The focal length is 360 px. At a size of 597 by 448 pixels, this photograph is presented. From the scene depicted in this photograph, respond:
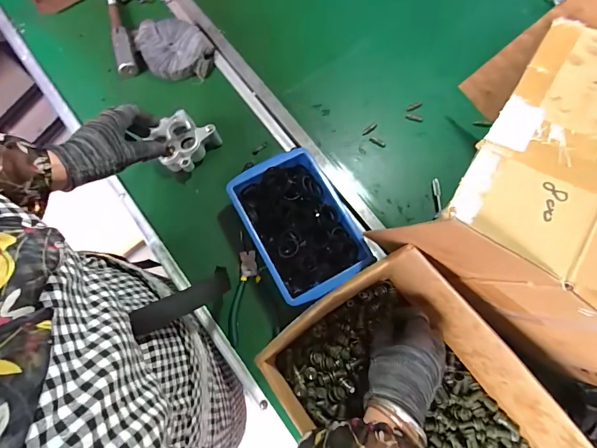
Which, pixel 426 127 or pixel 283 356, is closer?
pixel 283 356

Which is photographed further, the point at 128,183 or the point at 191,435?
the point at 128,183

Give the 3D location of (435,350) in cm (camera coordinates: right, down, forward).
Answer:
(14.3, 13.2, 37.9)

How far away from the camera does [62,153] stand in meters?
0.37

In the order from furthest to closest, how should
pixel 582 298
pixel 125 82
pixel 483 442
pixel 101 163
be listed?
pixel 125 82
pixel 483 442
pixel 101 163
pixel 582 298

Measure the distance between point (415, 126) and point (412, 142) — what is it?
0.110 ft

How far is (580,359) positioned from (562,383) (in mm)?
152

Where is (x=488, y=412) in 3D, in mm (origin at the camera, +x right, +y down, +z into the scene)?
(241, 239, 459)

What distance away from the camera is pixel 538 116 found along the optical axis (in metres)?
0.36

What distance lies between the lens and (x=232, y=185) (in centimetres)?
51.8

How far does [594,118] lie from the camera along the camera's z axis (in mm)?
352

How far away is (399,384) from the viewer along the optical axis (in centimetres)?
35.5

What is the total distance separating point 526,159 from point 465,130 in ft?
0.91

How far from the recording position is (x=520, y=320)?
0.42 meters

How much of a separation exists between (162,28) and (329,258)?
479 mm

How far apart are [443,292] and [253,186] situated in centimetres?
30.6

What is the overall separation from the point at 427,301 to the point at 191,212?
0.37 meters

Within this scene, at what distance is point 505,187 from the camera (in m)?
0.34

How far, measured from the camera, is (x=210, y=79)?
2.085 ft

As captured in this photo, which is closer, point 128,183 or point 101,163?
point 101,163

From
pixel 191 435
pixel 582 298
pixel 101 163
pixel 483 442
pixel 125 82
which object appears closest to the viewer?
pixel 582 298

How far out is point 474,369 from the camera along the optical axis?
0.46 metres

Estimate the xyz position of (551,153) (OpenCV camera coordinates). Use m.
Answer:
(0.241, -0.067, 0.345)
